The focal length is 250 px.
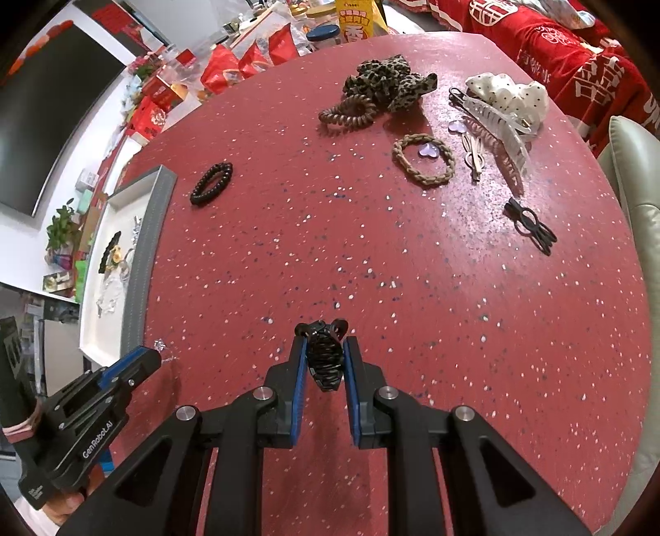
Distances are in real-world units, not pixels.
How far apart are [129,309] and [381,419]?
30.2 centimetres

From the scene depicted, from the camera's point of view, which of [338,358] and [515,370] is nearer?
[338,358]

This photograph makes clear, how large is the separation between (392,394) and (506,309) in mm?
132

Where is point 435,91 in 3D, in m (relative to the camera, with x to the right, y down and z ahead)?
(0.127, -0.214, 0.205)

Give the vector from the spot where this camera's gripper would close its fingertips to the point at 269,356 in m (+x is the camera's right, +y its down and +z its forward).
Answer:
(-0.044, 0.024, 0.067)

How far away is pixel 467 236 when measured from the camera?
0.547 feet

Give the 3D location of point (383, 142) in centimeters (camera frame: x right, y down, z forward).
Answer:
(5.7, -13.0, 20.8)

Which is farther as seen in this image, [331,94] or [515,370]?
[331,94]

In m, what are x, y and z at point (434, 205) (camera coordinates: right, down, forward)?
(0.088, -0.060, 0.180)

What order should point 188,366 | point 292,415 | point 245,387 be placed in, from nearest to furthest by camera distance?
point 292,415
point 245,387
point 188,366

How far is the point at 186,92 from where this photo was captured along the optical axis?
5.457ft

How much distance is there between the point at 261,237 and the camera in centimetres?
22.5

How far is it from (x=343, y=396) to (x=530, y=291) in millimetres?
161

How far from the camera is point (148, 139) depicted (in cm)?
148.1

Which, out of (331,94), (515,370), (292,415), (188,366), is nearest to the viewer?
(292,415)

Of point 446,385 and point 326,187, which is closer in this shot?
point 446,385

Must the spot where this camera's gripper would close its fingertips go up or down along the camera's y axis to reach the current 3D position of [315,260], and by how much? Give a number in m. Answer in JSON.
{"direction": "up", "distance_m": 0.053}

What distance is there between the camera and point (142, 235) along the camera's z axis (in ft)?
0.84

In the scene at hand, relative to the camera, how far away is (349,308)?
18.4cm

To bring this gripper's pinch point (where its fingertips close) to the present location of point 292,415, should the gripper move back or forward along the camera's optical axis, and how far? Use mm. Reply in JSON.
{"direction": "back", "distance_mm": 62}

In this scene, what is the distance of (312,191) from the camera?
219mm

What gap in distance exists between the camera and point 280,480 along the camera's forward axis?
0.544ft

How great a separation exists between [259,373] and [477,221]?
21.3 centimetres

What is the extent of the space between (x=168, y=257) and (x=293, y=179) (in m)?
0.18

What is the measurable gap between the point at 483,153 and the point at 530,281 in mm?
121

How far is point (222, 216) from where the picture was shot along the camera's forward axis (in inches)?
9.83

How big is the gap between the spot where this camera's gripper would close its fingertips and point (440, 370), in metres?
0.09
